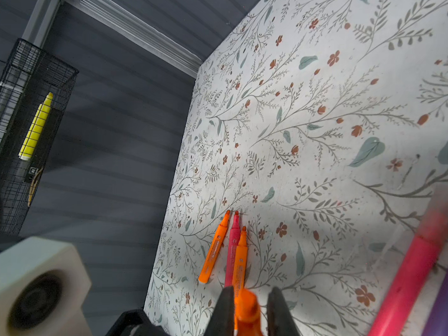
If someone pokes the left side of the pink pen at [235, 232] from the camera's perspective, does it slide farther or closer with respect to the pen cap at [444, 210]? Closer
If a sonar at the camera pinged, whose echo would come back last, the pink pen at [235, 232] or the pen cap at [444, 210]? The pink pen
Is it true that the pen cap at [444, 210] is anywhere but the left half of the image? Yes
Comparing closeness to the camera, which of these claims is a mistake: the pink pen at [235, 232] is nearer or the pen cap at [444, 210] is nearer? The pink pen is nearer
